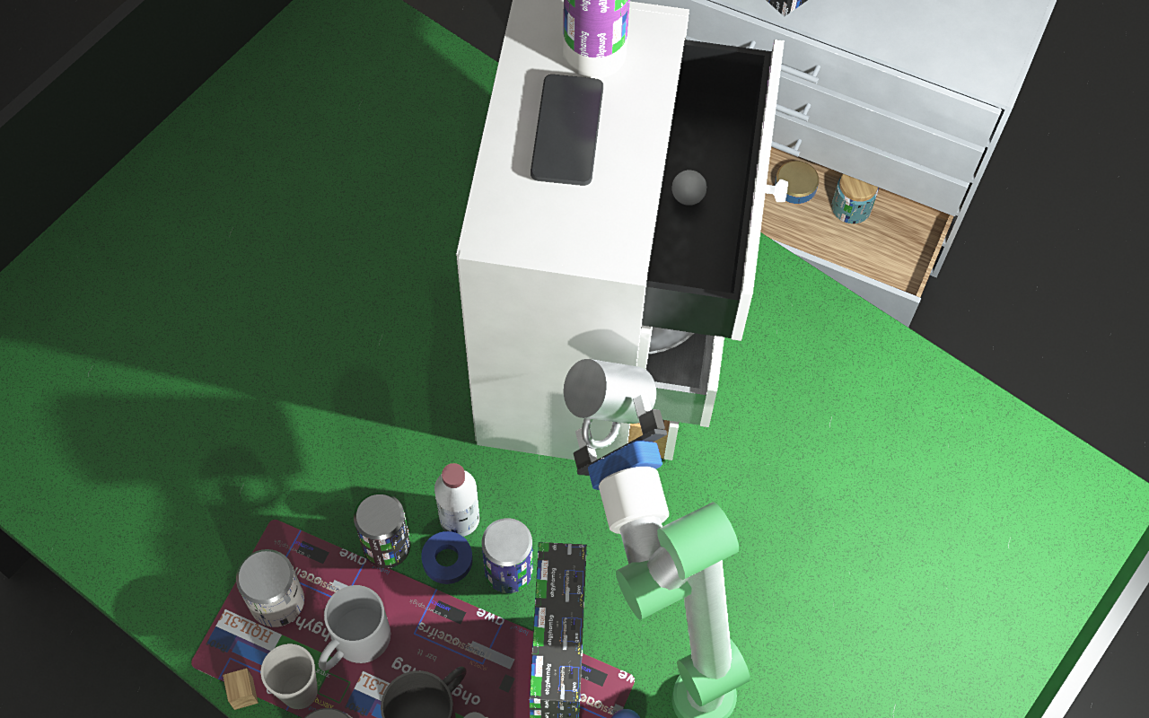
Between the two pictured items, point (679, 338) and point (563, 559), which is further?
point (679, 338)

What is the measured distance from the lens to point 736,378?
7.616ft

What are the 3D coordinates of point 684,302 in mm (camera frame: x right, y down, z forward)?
(127, -66, 1837)

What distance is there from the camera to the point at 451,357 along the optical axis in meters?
2.329

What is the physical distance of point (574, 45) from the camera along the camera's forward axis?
1.862 meters

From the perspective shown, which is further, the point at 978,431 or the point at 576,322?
the point at 978,431

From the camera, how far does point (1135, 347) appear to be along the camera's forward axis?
3.197m

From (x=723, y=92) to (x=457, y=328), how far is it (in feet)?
1.832

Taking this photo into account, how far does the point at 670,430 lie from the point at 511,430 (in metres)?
0.222

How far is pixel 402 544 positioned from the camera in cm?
213.4

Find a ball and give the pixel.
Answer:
(688, 188)

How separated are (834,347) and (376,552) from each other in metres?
0.736

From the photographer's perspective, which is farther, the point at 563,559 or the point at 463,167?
the point at 463,167

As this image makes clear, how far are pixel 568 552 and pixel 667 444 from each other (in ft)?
1.181

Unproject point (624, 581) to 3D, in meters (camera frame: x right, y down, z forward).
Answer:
(0.056, 0.251, 1.805)

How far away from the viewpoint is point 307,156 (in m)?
2.479

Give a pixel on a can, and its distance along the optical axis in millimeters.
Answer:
(507, 556), 2068 millimeters

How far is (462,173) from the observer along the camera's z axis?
97.23 inches

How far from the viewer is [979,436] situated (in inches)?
90.01
